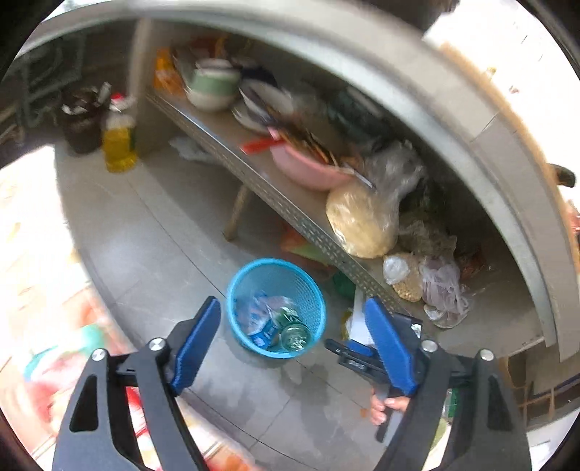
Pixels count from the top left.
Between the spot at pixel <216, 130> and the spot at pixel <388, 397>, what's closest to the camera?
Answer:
the spot at pixel <388, 397>
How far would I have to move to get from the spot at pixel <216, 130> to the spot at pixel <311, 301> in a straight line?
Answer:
56.4 cm
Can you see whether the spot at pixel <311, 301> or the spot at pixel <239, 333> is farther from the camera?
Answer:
the spot at pixel <311, 301>
